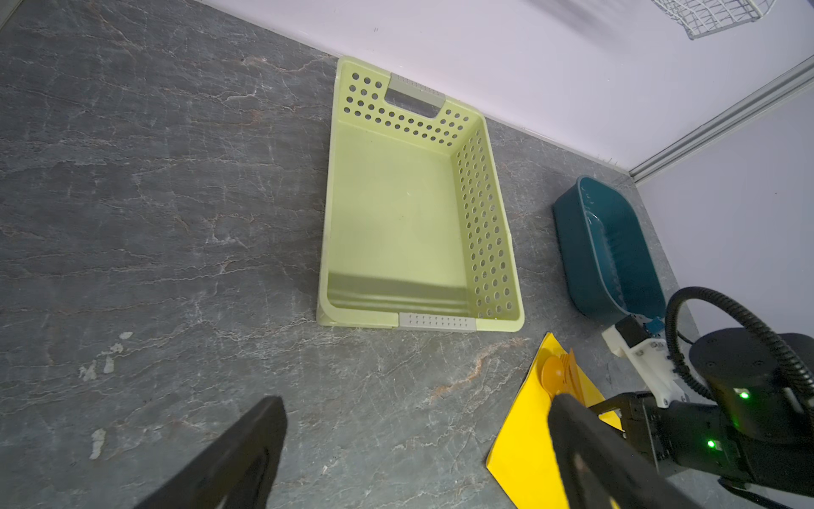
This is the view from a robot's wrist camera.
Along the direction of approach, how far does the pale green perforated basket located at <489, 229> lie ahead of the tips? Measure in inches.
About 10.8 inches
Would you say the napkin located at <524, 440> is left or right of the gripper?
Right
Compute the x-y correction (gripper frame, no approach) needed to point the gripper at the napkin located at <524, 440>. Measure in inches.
Right 5.3 inches and down 9.9 inches
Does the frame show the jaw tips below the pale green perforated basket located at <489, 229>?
Yes
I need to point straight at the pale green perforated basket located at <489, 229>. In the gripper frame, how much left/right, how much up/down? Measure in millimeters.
Right 102 millimeters and down 53 millimeters
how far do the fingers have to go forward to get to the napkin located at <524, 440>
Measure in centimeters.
About 14.6 centimeters
